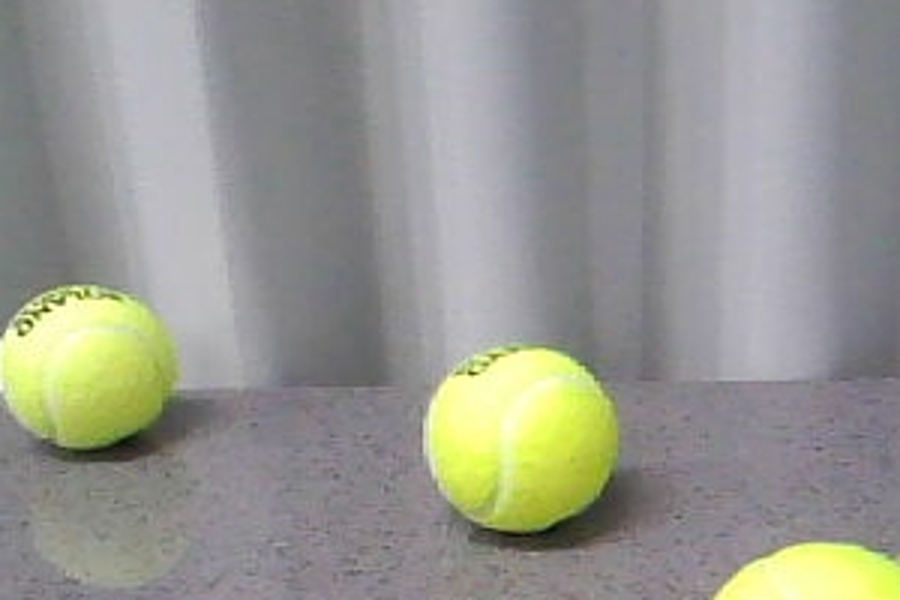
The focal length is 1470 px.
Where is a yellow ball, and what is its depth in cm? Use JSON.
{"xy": [520, 421], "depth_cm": 50.2}
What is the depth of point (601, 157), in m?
0.66
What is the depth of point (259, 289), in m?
0.67
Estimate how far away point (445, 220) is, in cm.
66.6
